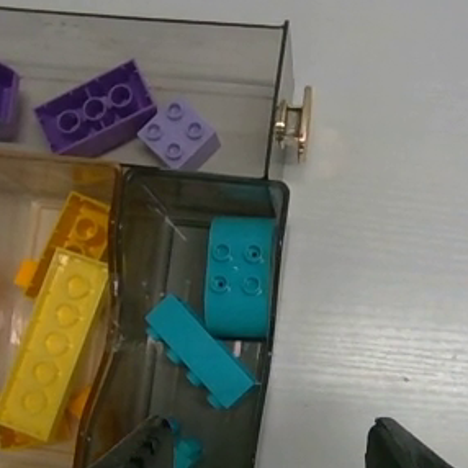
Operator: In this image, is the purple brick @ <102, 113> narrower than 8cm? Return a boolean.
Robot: True
